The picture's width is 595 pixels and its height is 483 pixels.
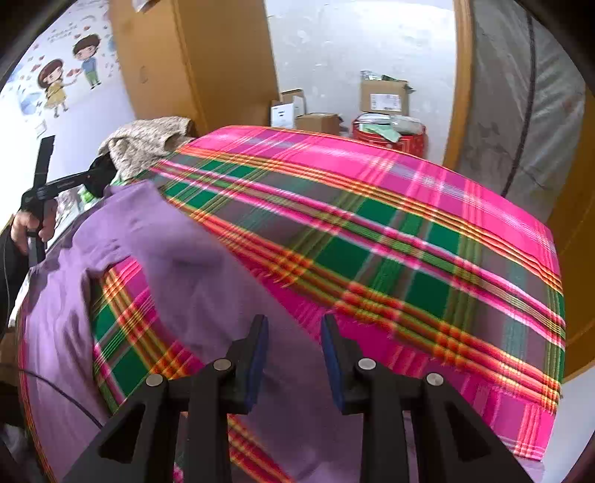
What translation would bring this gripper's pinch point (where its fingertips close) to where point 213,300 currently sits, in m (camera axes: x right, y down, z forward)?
(-0.062, -0.007, 0.033)

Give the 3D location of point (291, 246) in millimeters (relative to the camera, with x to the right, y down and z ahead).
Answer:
(-3, -13, 209)

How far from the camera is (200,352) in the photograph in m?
0.151

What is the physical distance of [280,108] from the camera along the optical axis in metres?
1.041

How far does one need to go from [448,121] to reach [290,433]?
45.25 inches

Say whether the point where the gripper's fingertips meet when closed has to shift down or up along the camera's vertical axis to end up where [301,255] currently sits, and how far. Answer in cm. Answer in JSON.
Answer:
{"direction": "up", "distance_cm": 4.2}

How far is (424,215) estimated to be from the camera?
220 millimetres

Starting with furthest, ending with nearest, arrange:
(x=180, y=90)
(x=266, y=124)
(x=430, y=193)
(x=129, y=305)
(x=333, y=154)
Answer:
1. (x=266, y=124)
2. (x=180, y=90)
3. (x=333, y=154)
4. (x=430, y=193)
5. (x=129, y=305)

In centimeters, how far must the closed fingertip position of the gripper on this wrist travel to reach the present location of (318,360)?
3.0

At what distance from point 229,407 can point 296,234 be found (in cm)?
17.5

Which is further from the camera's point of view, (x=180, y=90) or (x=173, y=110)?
(x=173, y=110)

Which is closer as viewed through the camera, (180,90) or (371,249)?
(371,249)

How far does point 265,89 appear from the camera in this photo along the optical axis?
99.2cm

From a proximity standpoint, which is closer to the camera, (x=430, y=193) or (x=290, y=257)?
(x=290, y=257)

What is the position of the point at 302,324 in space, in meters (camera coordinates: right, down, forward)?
(0.005, 0.045, 0.159)

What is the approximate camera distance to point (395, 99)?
690 millimetres

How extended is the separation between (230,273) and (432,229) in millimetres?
201

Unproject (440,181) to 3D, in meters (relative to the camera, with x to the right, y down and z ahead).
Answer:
(0.205, -0.111, 0.260)

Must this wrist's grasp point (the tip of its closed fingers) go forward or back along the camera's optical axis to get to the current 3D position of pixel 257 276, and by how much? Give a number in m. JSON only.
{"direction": "forward", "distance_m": 0.062}

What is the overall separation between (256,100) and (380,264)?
120.8 centimetres

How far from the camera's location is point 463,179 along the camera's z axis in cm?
26.2

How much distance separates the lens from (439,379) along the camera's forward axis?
0.060 meters

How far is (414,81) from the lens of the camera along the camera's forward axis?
2.175 ft

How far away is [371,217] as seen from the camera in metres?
0.225

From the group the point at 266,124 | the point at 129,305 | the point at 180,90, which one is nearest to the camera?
the point at 129,305

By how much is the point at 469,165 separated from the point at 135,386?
5.074 feet

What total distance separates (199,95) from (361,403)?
1.091 metres
